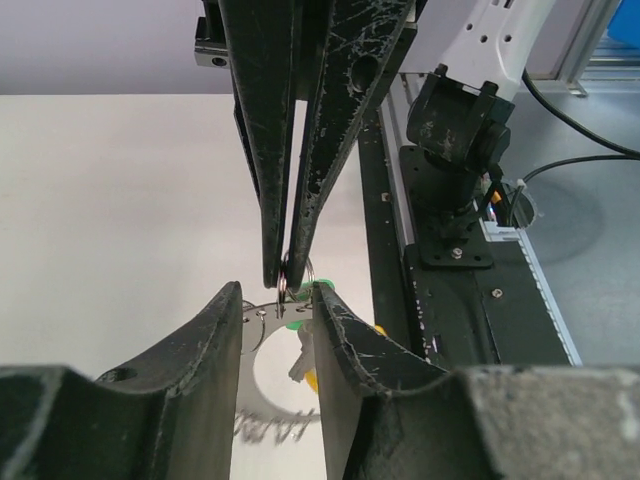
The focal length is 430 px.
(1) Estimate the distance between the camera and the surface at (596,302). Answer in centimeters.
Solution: 42.1 centimetres
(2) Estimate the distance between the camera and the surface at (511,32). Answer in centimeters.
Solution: 36.1 centimetres
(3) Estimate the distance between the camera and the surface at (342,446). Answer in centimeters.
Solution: 7.4 centimetres
